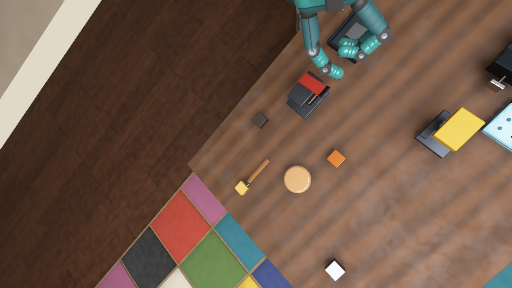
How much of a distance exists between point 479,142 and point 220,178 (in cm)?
53.8

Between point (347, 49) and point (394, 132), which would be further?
point (394, 132)

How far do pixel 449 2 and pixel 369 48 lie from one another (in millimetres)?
346

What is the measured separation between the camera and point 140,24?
1915 mm

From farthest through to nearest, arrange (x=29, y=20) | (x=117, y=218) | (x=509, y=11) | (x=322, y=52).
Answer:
(x=29, y=20), (x=117, y=218), (x=509, y=11), (x=322, y=52)

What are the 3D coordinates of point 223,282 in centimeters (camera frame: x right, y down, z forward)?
(-18.4, 78.3, 144.5)

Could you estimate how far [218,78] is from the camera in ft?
5.36

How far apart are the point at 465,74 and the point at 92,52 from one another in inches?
94.81

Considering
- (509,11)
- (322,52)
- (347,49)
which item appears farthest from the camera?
(509,11)

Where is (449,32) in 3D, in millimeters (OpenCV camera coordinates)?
(384, -221, 507)

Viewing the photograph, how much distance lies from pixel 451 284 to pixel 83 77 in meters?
2.50

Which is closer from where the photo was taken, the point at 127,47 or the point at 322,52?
the point at 322,52

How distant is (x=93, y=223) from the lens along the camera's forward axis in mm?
1862

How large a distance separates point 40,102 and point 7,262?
1371 millimetres

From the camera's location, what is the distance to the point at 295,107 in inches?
23.18

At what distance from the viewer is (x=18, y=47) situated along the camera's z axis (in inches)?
88.82

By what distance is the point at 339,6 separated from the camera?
25.2 centimetres

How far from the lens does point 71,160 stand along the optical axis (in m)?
2.01

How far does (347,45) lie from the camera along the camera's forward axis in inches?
13.28

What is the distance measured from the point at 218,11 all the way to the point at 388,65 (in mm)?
1451

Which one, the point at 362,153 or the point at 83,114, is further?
the point at 83,114

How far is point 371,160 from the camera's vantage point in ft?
1.74

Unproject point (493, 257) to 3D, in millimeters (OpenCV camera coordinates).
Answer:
(416, 199, 447)
